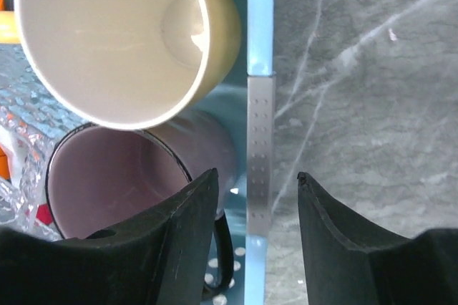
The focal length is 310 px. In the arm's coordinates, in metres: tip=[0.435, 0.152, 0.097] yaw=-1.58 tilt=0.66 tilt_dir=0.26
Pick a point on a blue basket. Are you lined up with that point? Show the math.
Blue basket: pixel (238, 103)
Spot straight below the gripper: (256, 177)
Error right in the picture ≈ -0.033 m
Error up in the picture ≈ 0.025 m
Picture right, in the arm's axes = (cos(yaw), sin(yaw)) = (cos(-1.58), sin(-1.58)) = (-0.009, -1.000)
Picture up, in the arm's axes = (-sin(yaw), cos(yaw)) = (1.000, -0.009)
Move = error right × picture right + error up × picture up = -0.033 × (-0.009, -1.000) + 0.025 × (1.000, -0.009) = (0.025, 0.033) m
New position = tip + move = (0.435, 0.152) + (0.025, 0.033) = (0.460, 0.185) m
Length of the move = √(0.025² + 0.033²) = 0.041 m
Lined up (within 0.02 m)? 0.041 ≥ 0.02, so no
